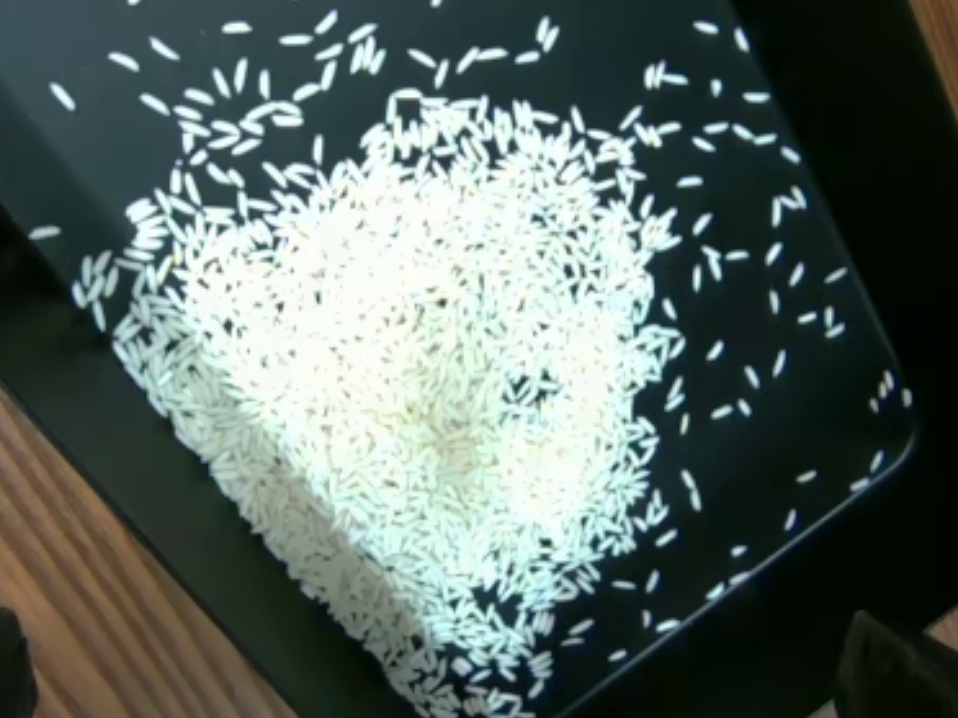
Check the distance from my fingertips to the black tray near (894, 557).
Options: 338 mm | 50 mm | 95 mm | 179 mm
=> 179 mm
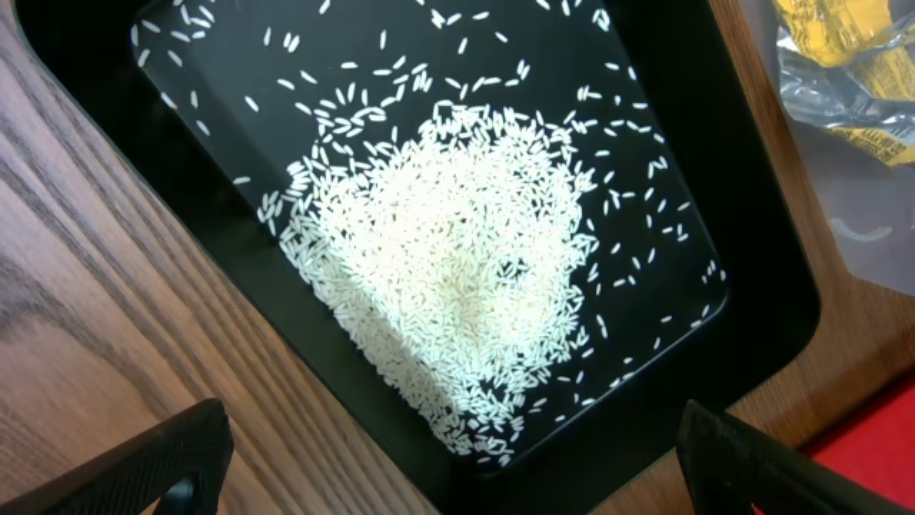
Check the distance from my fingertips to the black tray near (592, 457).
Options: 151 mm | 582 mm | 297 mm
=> 151 mm
